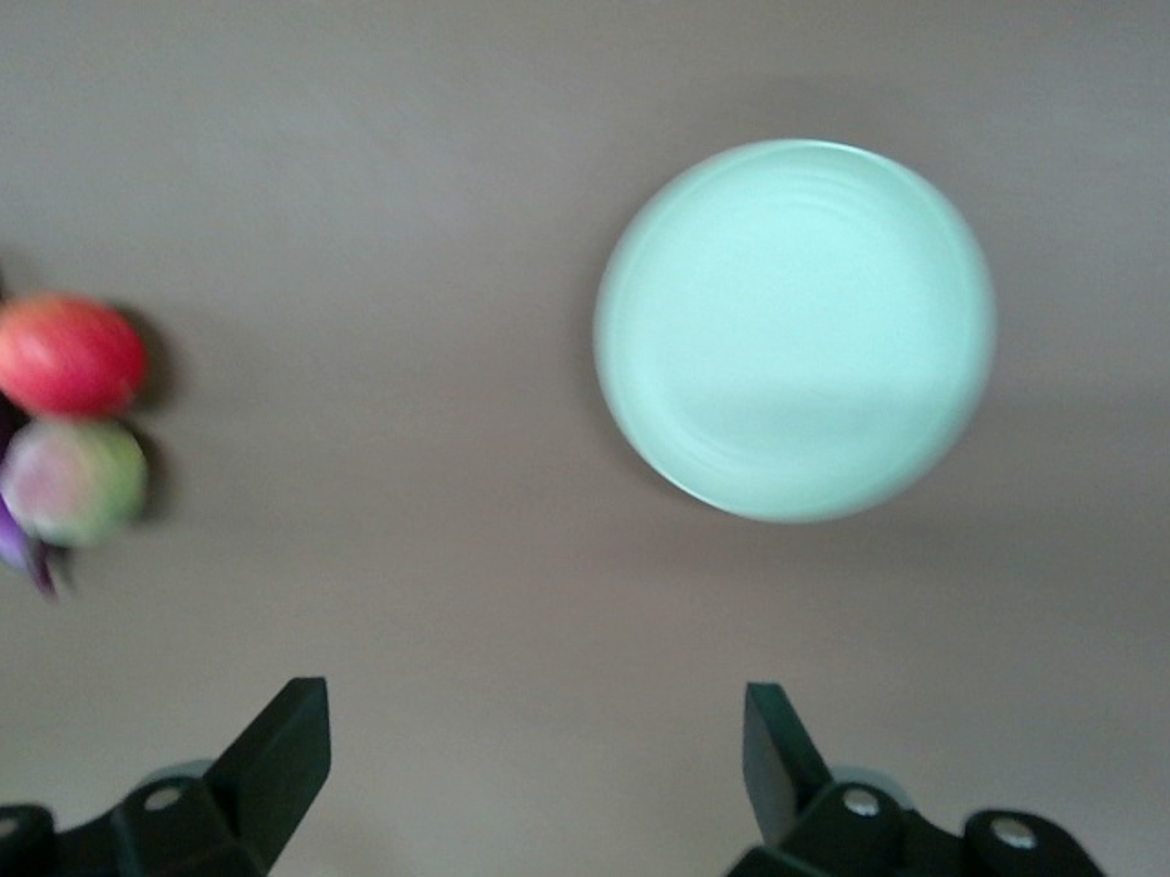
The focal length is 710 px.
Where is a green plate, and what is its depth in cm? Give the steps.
Position in the image: (794, 329)
Opposite edges: (595, 330), (993, 330)
Apparent size = 993 - 595 = 398 px
Actual size ≈ 24.0 cm
Distance from the camera = focal length × actual size / apparent size = 710 × 24.0 / 398 = 42.8 cm
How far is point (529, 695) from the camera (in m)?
0.50
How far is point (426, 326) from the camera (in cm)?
45.3
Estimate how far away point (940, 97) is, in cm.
40.1
